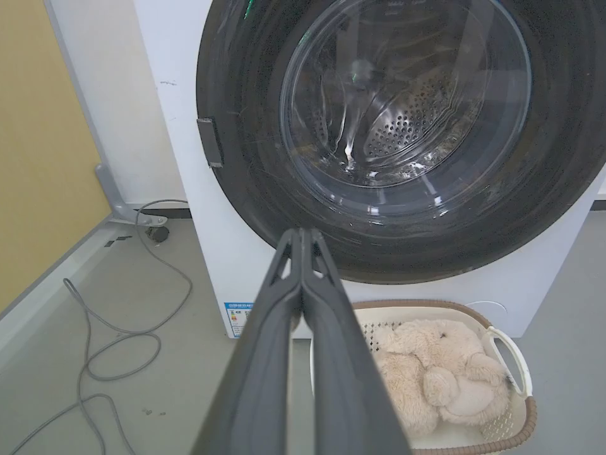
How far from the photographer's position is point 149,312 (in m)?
0.80

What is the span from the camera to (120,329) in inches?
30.21

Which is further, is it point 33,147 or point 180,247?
point 180,247

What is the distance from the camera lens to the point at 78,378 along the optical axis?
2.179ft

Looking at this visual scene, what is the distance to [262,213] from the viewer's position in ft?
1.47

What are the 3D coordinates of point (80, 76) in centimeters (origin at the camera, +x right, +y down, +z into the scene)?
(-65.8, -44.7, 89.4)

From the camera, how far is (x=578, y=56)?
30.7cm

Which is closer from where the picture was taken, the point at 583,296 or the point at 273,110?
the point at 273,110

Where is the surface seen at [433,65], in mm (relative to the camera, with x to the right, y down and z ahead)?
(167, -208, 384)

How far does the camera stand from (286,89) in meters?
0.39

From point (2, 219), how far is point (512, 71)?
1.04 metres

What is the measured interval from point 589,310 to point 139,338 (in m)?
1.06

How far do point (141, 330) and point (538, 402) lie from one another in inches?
33.49

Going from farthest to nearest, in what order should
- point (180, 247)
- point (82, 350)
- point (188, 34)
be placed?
point (180, 247), point (82, 350), point (188, 34)

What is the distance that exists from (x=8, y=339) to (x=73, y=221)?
34.1 centimetres

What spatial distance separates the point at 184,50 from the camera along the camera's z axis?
0.36 m

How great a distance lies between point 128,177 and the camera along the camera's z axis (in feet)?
3.55

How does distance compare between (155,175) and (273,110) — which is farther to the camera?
(155,175)

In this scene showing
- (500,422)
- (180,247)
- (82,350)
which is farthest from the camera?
(180,247)

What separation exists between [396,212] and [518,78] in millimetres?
233

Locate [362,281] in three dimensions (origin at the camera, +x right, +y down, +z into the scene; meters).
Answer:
(0.095, 0.087, 0.500)

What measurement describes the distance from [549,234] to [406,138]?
0.903 feet

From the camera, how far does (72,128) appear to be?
89.5 centimetres
